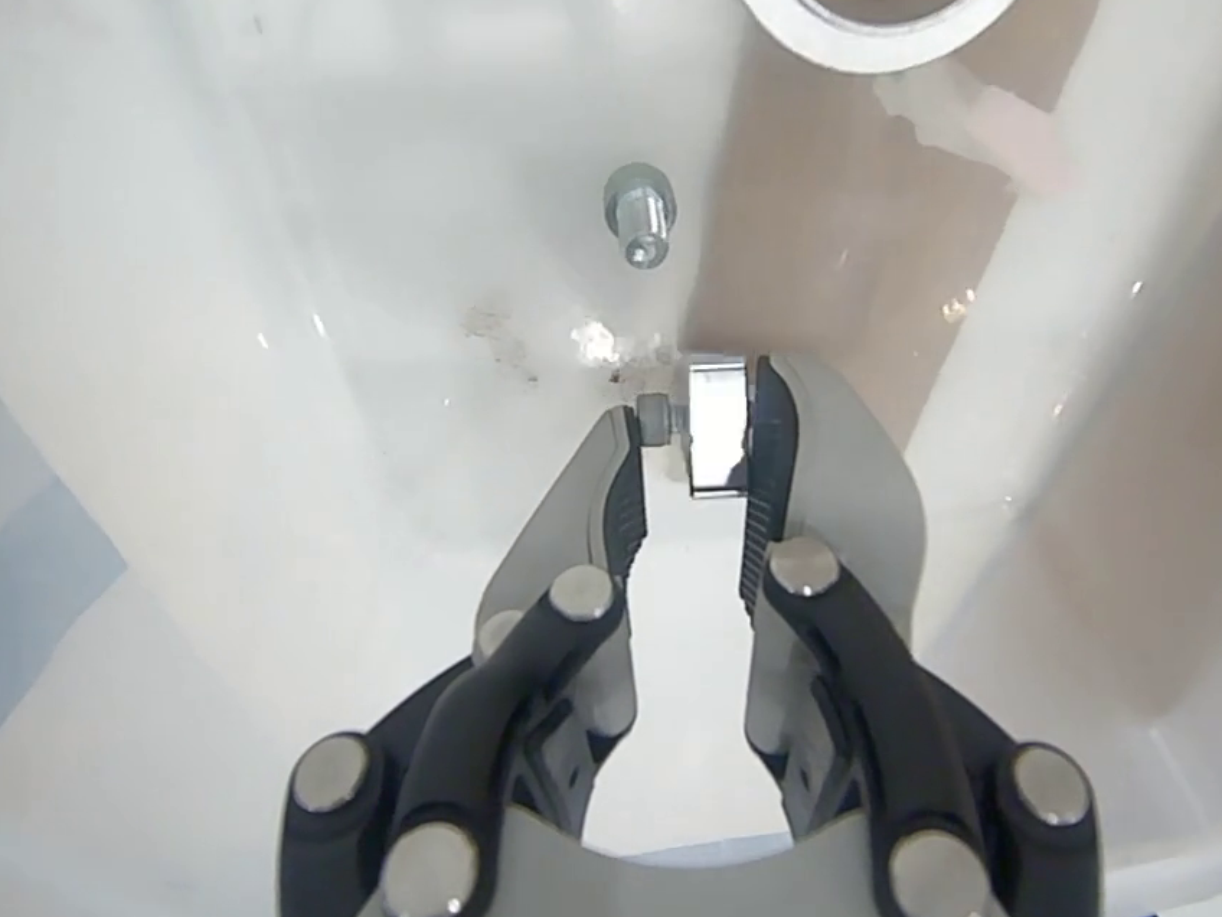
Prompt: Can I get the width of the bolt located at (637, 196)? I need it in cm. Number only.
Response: 1.3

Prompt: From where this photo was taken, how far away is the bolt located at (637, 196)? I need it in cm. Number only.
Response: 12.4

